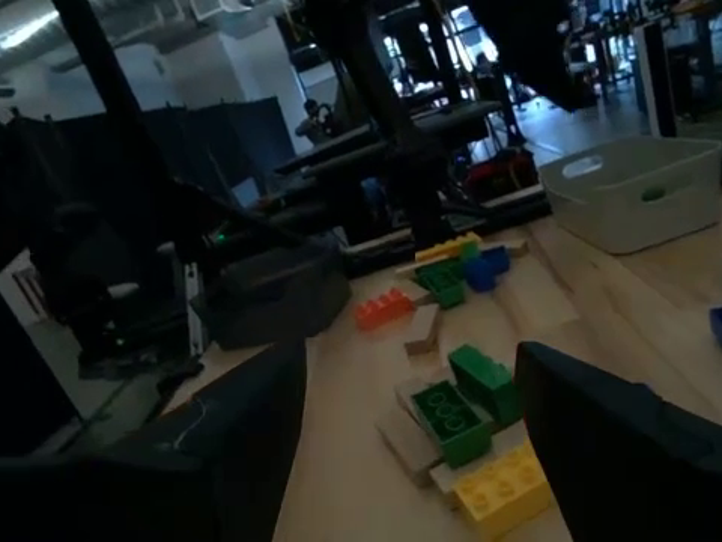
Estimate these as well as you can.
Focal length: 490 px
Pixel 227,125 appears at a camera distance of 142.1 inches.
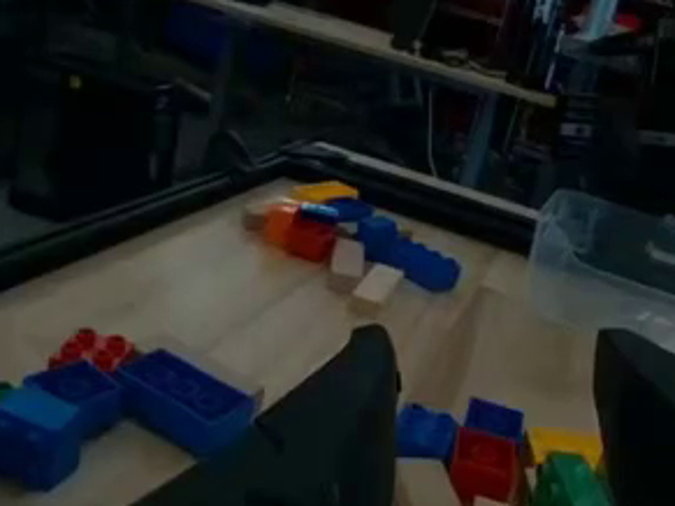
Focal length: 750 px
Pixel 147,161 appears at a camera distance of 100.4 inches.
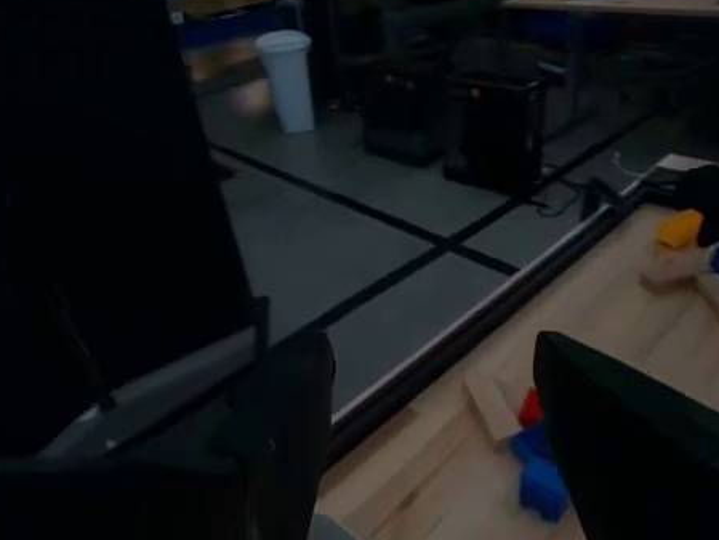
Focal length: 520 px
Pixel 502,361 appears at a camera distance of 19.4 inches.
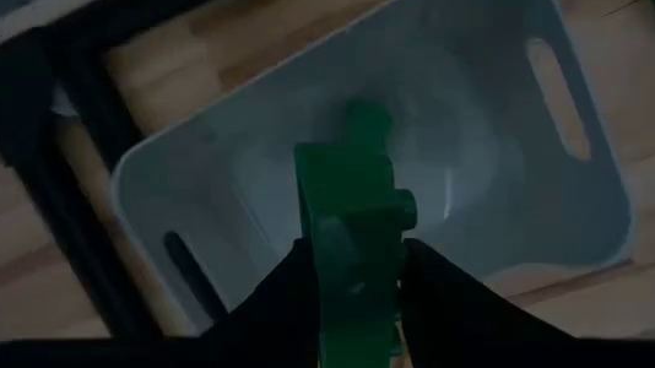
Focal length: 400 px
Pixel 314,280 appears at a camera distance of 3.2 inches.
